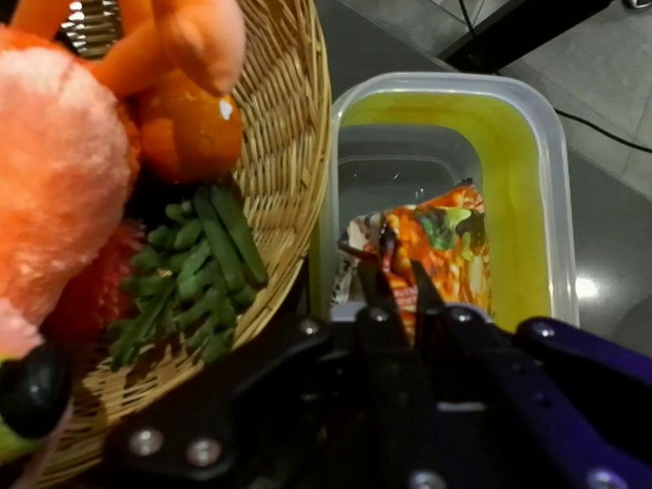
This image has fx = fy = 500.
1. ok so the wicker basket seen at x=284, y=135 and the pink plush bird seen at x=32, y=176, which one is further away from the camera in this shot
the wicker basket
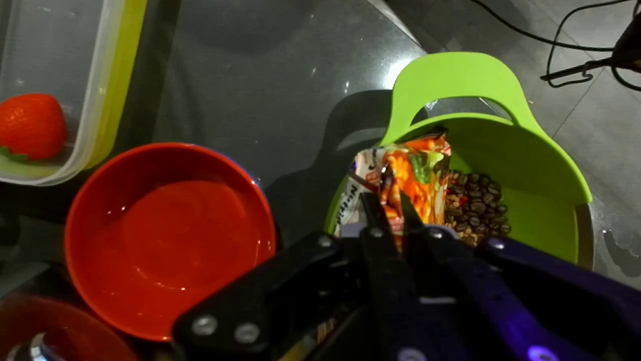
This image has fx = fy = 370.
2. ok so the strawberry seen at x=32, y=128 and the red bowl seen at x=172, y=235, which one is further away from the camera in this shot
the red bowl
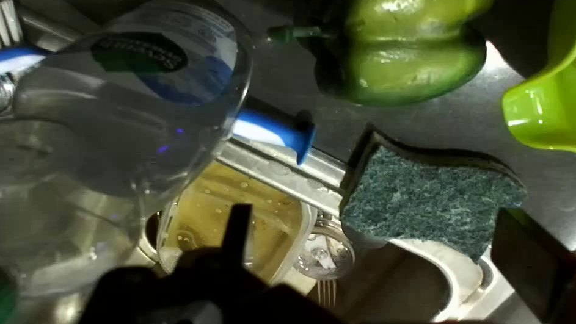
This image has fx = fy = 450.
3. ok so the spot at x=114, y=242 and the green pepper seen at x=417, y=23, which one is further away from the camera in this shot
the green pepper seen at x=417, y=23
